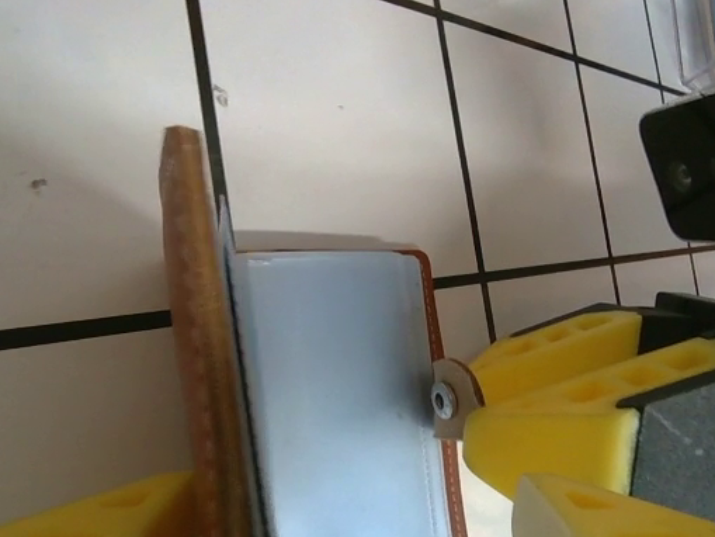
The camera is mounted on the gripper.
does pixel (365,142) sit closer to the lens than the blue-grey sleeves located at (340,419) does no
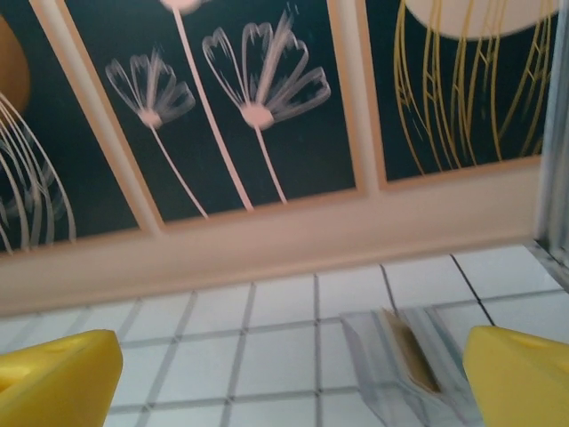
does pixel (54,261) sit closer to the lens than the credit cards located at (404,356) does no
